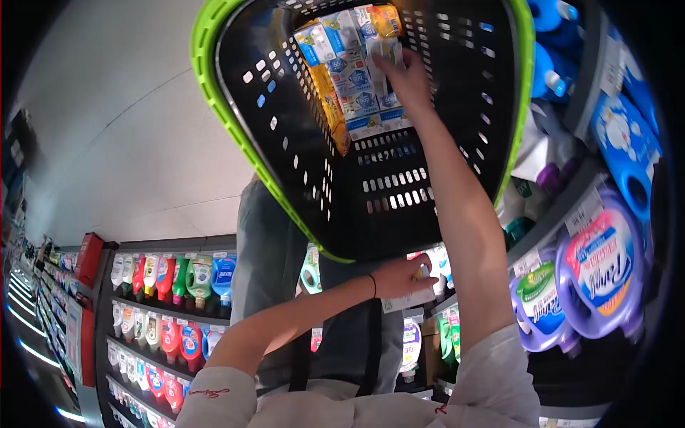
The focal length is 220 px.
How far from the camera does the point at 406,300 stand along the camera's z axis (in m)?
0.35

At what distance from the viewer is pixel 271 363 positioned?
0.32 m

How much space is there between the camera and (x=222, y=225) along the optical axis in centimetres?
104.7

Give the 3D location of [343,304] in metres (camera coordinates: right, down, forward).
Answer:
(0.016, 0.143, 0.321)

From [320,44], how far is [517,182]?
2.222 ft

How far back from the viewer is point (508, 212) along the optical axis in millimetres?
441

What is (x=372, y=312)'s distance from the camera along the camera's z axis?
39.4cm

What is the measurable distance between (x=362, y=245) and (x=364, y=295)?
0.17 m

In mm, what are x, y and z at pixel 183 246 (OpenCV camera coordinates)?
(-1037, 236, 1253)

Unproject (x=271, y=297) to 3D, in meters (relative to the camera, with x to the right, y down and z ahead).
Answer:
(-0.104, 0.146, 0.344)

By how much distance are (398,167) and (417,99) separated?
0.862 feet

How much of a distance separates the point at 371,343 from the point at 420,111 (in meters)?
0.42

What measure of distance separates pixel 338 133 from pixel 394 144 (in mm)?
163

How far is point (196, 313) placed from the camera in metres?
1.13

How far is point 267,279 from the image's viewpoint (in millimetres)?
343

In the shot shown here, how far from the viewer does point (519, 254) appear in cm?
36.5

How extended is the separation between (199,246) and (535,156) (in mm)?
1615

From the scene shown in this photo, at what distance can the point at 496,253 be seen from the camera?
0.20 m
